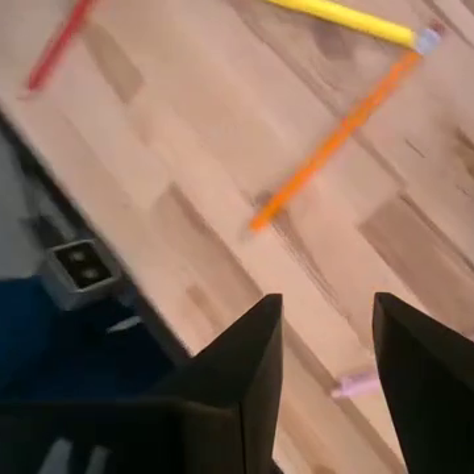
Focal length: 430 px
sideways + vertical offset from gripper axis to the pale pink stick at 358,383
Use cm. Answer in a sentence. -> The gripper is lined up with the pale pink stick at 358,383 once it moves 3.7 cm right and 15.3 cm down.
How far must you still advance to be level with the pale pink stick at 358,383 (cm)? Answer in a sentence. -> The forward offset of the pale pink stick at 358,383 from the gripper's fingertips along the approach axis is 15.8 cm.
